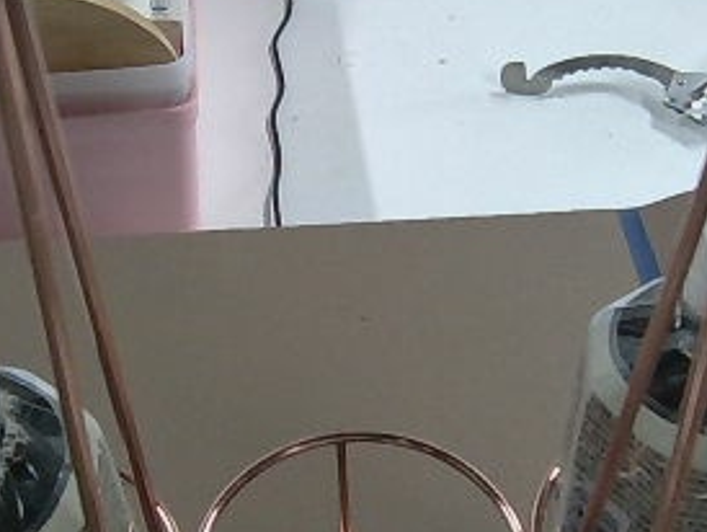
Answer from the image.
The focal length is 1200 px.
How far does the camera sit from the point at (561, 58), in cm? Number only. 84.3
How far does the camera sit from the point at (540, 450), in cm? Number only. 46.8
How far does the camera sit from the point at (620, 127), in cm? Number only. 78.4
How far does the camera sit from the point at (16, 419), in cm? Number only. 24.0
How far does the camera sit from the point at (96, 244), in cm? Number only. 55.6
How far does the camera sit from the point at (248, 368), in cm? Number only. 50.0
